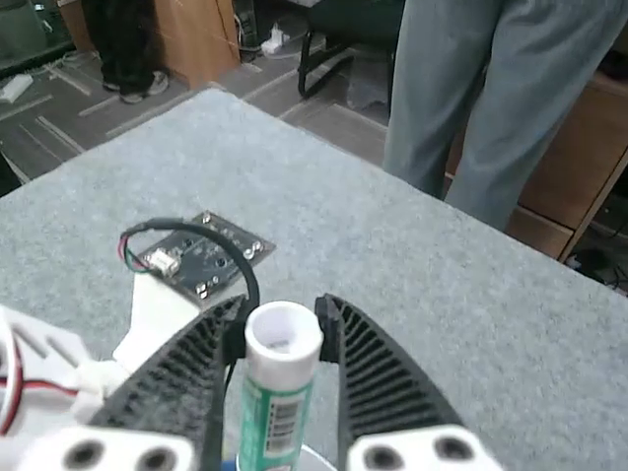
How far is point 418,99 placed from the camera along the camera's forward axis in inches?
31.54

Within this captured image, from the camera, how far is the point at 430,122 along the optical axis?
2.701 ft

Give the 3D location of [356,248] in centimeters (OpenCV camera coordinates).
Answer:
(4.8, 1.5, 51.1)

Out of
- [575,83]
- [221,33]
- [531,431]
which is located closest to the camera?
[531,431]

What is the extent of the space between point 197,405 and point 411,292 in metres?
0.41

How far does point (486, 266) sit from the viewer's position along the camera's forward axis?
49.0 cm

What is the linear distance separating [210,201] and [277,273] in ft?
0.48

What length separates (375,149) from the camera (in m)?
1.56

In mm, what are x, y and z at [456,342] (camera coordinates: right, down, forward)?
(137, 103, 434)

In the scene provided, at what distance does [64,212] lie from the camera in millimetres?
563

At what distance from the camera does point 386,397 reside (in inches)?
3.51

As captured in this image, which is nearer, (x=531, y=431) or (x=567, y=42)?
(x=531, y=431)

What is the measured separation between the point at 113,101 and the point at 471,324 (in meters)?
1.81

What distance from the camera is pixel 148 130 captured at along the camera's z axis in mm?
668

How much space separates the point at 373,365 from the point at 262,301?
1.230 feet

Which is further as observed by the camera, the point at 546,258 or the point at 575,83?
the point at 575,83

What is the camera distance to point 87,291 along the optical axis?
1.590ft

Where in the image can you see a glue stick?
(276,394)
